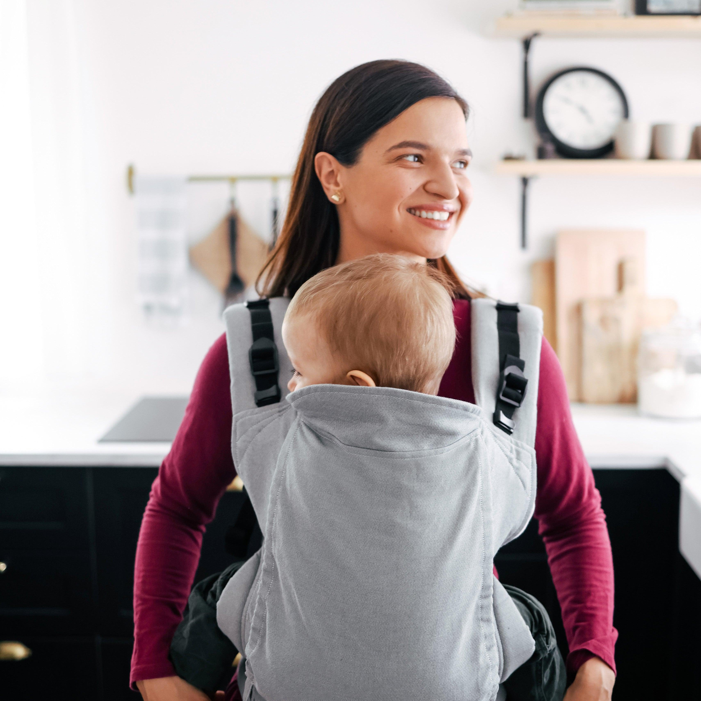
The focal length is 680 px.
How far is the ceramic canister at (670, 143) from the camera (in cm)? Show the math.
Endpoints: (652, 141), (691, 141)
Physical span ≈ 11.1 cm
Span in pixels = 691 − 652 = 39 px
Distance = focal length × physical span ÷ span in pixels = 680 × 11.1 ÷ 39 = 193.5 cm
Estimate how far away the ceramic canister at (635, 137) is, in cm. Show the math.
Endpoints: (632, 120), (632, 159)
Physical span ≈ 11.1 cm
Span in pixels = 159 − 120 = 39 px
Distance = focal length × physical span ÷ span in pixels = 680 × 11.1 ÷ 39 = 193.5 cm
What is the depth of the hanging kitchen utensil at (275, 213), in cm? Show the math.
Endpoints: (274, 177), (273, 247)
Physical span ≈ 21.8 cm
Span in pixels = √((274 − 273)² + (247 − 177)²) = 70 px
Distance = focal length × physical span ÷ span in pixels = 680 × 21.8 ÷ 70 = 211.8 cm
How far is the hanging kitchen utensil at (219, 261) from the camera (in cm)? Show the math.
Endpoints: (207, 235), (253, 284)
Physical span ≈ 21.2 cm
Span in pixels = √((253 − 207)² + (284 − 235)²) = 67 px
Distance = focal length × physical span ÷ span in pixels = 680 × 21.2 ÷ 67 = 215.2 cm
